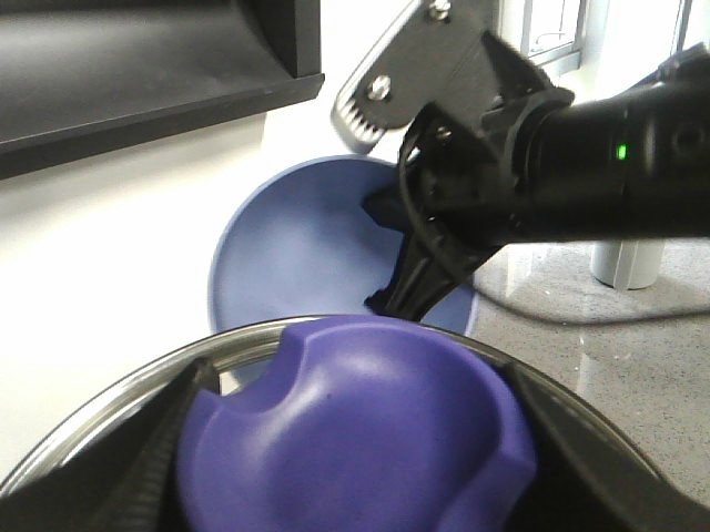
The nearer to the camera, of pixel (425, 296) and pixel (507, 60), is pixel (507, 60).
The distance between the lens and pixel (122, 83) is 373 mm.
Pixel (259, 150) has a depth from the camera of 539 mm.
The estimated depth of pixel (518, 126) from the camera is 219 mm.
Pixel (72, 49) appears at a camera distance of 357 mm.
